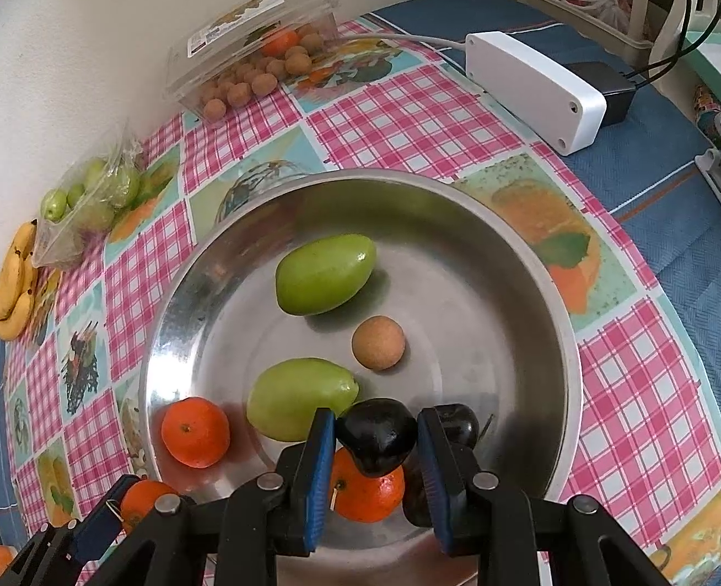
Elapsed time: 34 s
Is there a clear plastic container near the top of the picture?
Yes, a clear plastic container is visible near the top of the picture.
What's the range from the camera to point [229, 65] (cm)? Round it.
23 cm
Which object, the bowl near [512, 284] or point [188, 251], has more distance to the camera?
point [188, 251]
How far off is point [448, 540] from whoever took this picture (cm)? Round it.
6 cm
Could you estimate how far point [437, 267] is from the camera (cm)? Round it.
17 cm
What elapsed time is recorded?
The recorded elapsed time is 34 s.
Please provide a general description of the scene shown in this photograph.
A black two-fingered gripper holds a dark, glossy item above a wide metal bowl containing assorted produce. The bowl rests on a tablecloth patterned with pink checks and pictures of fruit. Further produce lies along the wall, and a white device with a cable is visible beyond the bowl.
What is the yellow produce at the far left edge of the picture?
Bananas.
